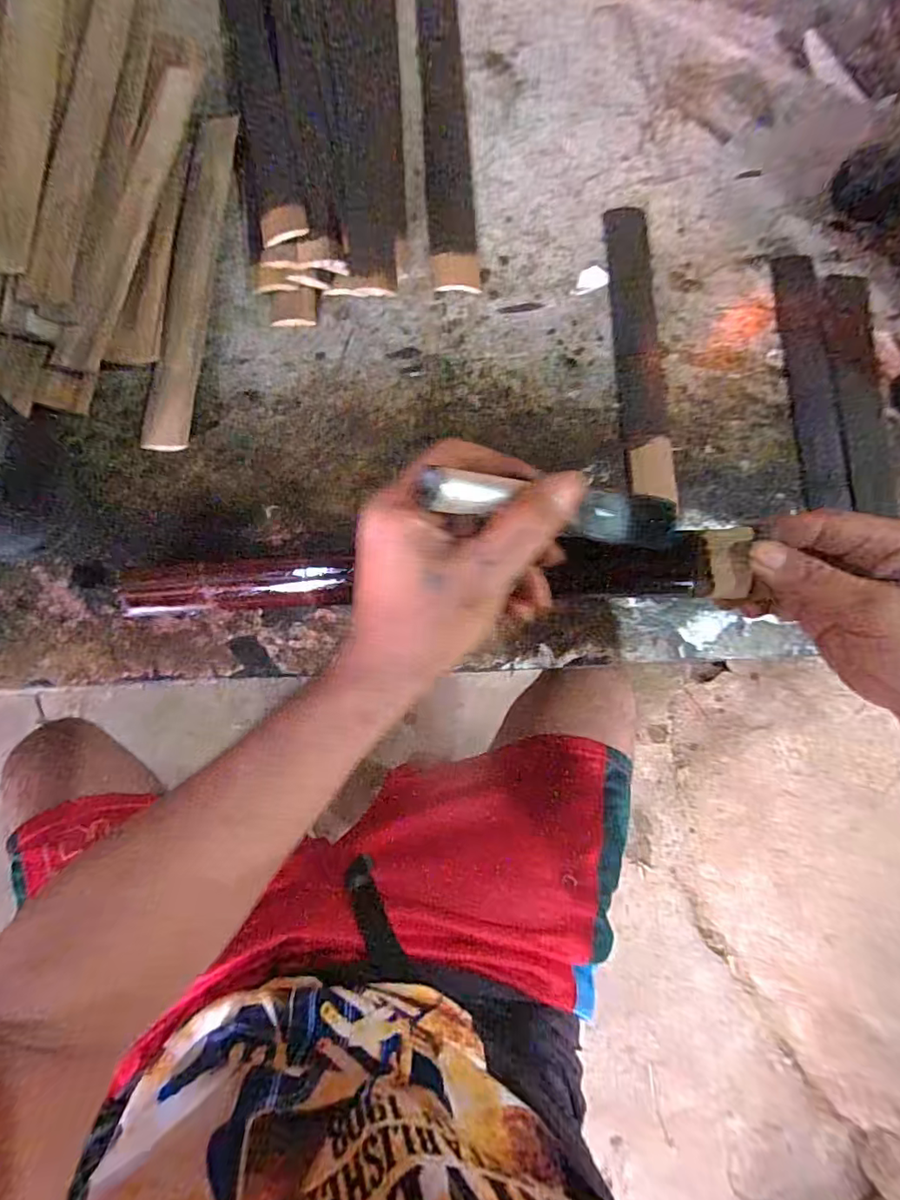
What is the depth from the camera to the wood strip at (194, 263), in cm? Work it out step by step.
Edges: (219, 117), (162, 451)
Real size across the view ≈ 30.4 cm
Size in the image = √((219 - 162)² + (451 - 117)²) = 339 px
Focal length ≈ 520 px
Distance from the camera = focal length × real size / size in the image = 520 × 30.4 / 339 = 46.6 cm
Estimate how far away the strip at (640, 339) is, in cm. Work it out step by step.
Edges: (620, 206), (652, 498)
Real size across the view ≈ 28.0 cm
Size in the image = √((652 - 620)² + (498 - 206)²) = 294 px
Distance from the camera = focal length × real size / size in the image = 520 × 28.0 / 294 = 49.5 cm
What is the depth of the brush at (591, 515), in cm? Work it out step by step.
Edges: (417, 487), (676, 529)
Real size across the view ≈ 12.5 cm
Size in the image = √((676 - 417)² + (529 - 487)²) = 262 px
Distance from the camera = focal length × real size / size in the image = 520 × 12.5 / 262 = 24.8 cm
